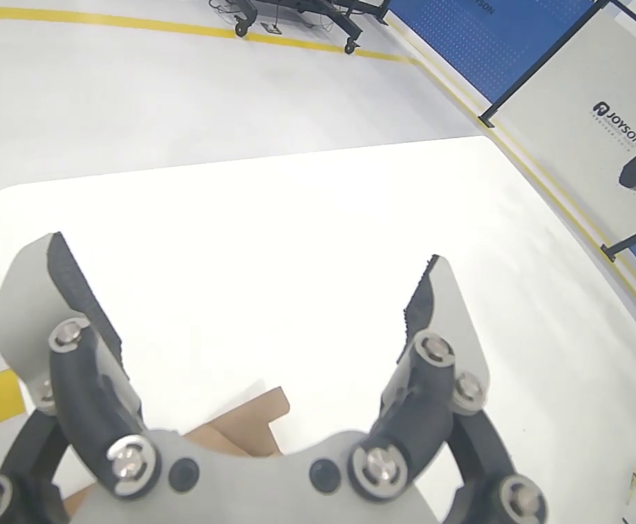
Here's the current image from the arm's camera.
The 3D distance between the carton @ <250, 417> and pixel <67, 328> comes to 19 cm.
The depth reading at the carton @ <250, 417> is 24 cm.
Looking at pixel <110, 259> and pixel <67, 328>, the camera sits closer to pixel <67, 328>.
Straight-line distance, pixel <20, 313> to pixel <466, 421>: 12 cm.
